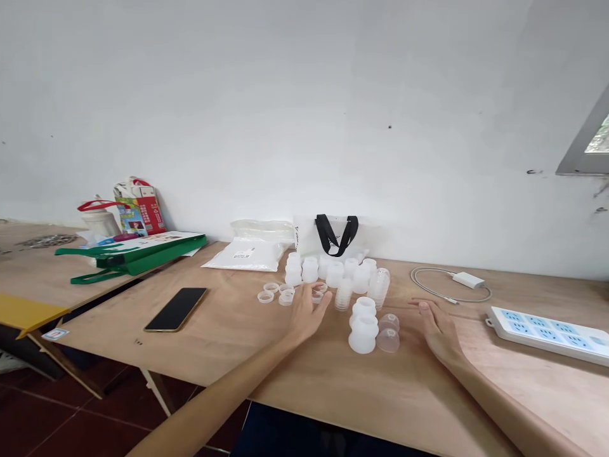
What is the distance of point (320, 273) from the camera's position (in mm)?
646

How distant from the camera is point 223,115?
2.440 ft

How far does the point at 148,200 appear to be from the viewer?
878 mm

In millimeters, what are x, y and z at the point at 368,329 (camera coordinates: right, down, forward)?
(119, 251, 377)

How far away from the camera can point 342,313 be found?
0.518 m

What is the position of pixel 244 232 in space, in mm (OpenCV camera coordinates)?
(-268, 24, 911)

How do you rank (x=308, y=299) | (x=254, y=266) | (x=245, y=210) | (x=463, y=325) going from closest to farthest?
(x=308, y=299) < (x=463, y=325) < (x=254, y=266) < (x=245, y=210)

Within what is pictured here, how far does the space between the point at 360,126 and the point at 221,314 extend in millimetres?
798

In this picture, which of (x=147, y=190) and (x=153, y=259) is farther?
(x=147, y=190)

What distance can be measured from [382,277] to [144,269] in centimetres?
77.6

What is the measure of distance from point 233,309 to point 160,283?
31.1cm

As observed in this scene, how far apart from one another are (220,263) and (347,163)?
2.073 feet

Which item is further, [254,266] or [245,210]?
[245,210]

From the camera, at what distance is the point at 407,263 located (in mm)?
762

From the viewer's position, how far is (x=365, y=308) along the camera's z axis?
0.405 meters

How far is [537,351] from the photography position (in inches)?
16.33

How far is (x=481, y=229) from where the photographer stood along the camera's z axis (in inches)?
25.95

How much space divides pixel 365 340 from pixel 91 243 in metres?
0.949

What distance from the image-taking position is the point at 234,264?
27.82 inches

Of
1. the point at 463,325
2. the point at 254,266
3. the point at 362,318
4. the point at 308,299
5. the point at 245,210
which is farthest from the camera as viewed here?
the point at 245,210

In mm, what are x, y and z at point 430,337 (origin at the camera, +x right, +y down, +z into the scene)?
(237, 271, 379)

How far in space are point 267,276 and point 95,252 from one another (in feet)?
1.850
